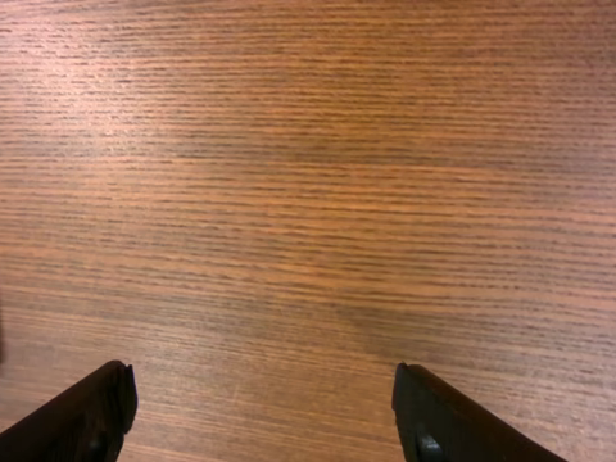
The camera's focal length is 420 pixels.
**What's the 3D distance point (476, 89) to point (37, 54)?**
6.0 inches.

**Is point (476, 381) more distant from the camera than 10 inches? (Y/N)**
N.

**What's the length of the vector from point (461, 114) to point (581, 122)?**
1.3 inches.

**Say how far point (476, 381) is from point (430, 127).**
3.7 inches.

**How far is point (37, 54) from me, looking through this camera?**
5.6 inches.

